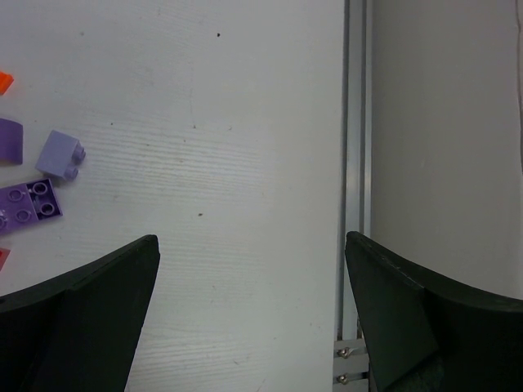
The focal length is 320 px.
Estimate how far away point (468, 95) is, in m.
0.343
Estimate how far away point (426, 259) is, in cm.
36.7
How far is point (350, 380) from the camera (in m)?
0.386
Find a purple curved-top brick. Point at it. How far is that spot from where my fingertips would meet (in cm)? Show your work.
Where the fingertips would meet: at (251, 240), depth ≈ 14.9 cm
Purple curved-top brick: at (11, 131), depth ≈ 24.4 cm
Forward = object depth - fingertip depth = 24.4 - 14.9 = 9.5 cm
Right of the fingertips ≈ -18.7 cm
Down from the fingertips ≈ -7.1 cm
Distance = √(forward² + right² + down²) = √(9.5² + (-18.7)² + (-7.1)²) = 22.1 cm
